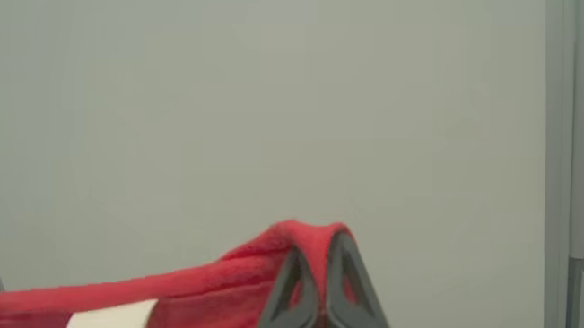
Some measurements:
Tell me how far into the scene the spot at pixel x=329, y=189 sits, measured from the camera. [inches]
The camera is 24.8 in from the spot at pixel x=329, y=189.
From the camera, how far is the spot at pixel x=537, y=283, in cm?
Roughly 58.2 cm.
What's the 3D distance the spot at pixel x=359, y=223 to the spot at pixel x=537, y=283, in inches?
approx 10.2 in
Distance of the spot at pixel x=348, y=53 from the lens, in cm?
It's roughly 57.6 cm from the lens.
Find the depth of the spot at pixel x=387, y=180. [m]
Close to 0.604 m.
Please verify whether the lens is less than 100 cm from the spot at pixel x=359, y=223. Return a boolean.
true
